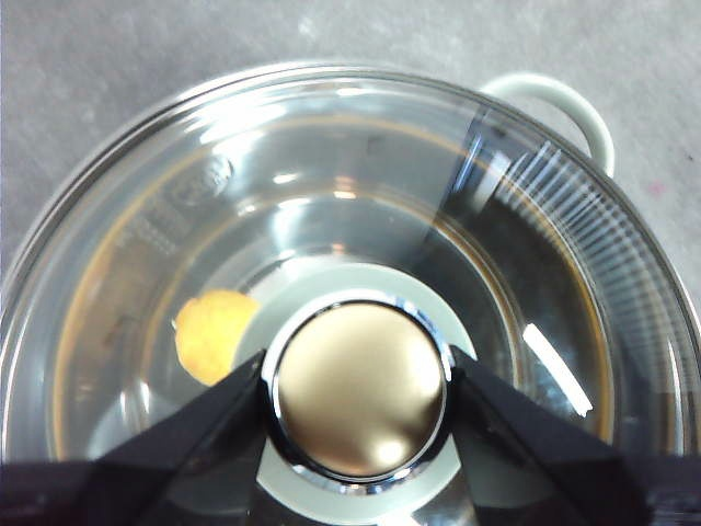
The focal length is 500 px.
**Question:** Compute the depth of point (265, 133) in camera coordinates.
**Answer:** about 18.3 cm

**Question:** The lid at pixel (362, 143) is how far from the camera?
**Answer:** about 19.4 cm

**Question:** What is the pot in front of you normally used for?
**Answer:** Cooking food.

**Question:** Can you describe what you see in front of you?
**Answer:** I'm looking down at a pot covered by a clear glass lid with a shiny round knob in the middle. A yellow object shows through the glass, and a pale looped handle sticks out at the side. The pot sits on a grey surface, and my dark gripper fingers are on either side of the knob.

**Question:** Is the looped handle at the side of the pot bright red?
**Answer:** No, the looped handle is a pale whitish-green.

**Question:** how far apart the point at pixel (214, 334) and the knob at pixel (356, 389)
**Answer:** about 14.2 cm

